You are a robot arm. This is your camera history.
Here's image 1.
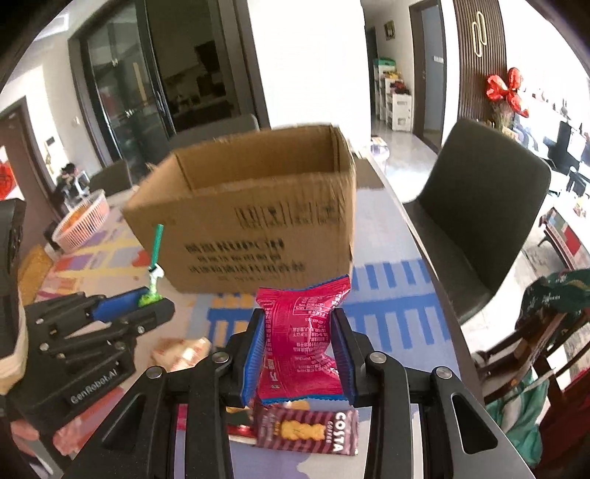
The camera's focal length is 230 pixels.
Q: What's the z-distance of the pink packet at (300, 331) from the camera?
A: About 112 millimeters.
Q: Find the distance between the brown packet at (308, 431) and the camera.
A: About 151 millimeters.
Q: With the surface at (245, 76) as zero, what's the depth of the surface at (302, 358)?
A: About -949 millimeters.
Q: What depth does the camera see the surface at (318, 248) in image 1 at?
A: About 203 millimeters.
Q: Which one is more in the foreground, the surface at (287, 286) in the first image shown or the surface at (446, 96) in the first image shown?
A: The surface at (287, 286) in the first image shown.
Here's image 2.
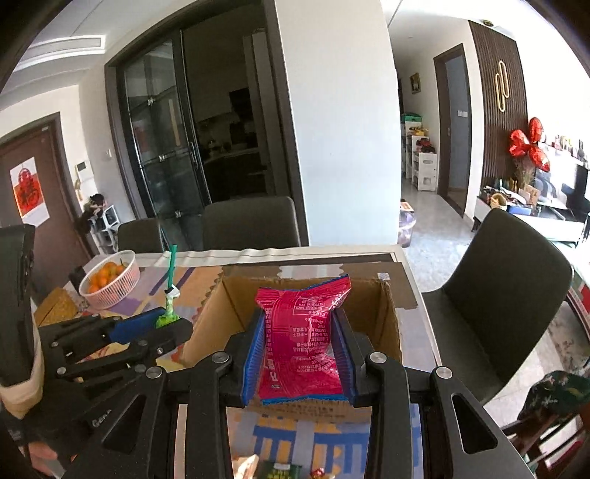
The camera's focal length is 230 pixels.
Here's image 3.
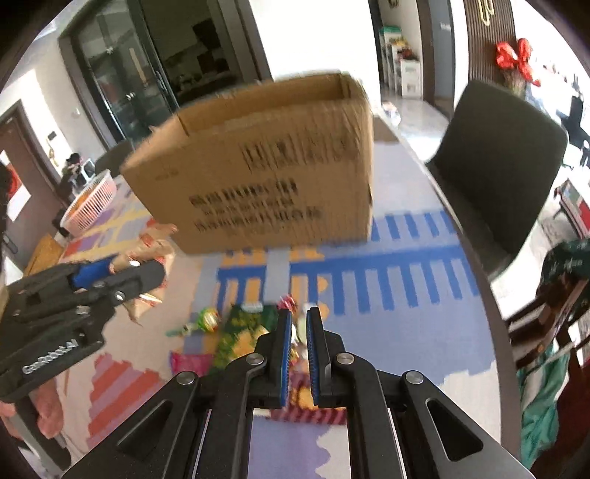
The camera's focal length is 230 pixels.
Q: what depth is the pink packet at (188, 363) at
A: About 178 millimeters.
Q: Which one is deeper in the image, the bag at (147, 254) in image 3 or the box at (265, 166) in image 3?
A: The box.
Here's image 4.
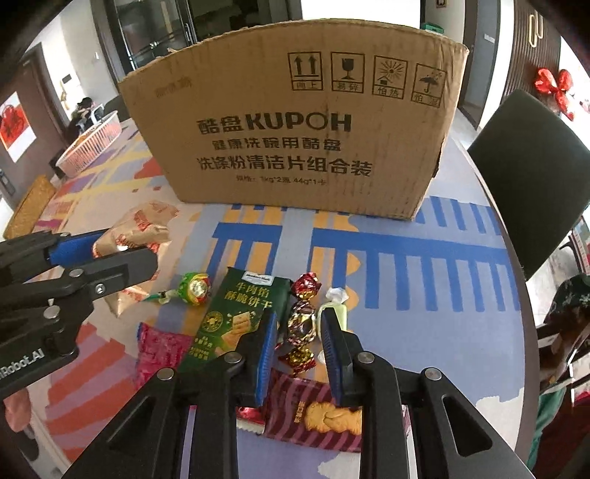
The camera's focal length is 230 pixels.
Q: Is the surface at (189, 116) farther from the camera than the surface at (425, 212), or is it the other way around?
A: The surface at (425, 212).
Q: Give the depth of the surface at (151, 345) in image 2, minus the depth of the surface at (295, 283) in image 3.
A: -116 millimeters.
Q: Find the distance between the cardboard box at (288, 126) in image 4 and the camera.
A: About 122 millimeters.
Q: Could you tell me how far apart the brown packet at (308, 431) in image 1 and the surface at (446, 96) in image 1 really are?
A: About 2816 millimeters.
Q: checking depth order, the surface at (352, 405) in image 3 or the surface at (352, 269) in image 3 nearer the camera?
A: The surface at (352, 405) in image 3.
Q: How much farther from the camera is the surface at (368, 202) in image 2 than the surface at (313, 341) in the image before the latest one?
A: 1214 millimeters.
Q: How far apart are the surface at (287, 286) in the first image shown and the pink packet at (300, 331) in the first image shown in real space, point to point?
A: About 141 millimeters.
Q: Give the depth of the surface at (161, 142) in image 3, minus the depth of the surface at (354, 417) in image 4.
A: 118 millimeters.
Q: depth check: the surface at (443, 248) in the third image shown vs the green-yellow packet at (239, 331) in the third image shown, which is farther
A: The surface at (443, 248) in the third image shown.
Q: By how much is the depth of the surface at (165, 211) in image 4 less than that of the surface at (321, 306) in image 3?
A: 108 millimeters.
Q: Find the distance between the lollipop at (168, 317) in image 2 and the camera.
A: About 156 millimeters.
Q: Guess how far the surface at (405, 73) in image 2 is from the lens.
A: About 2906 millimeters.
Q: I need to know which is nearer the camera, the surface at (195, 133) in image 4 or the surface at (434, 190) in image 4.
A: The surface at (195, 133) in image 4.
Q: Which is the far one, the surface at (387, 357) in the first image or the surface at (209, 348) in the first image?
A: The surface at (209, 348) in the first image.
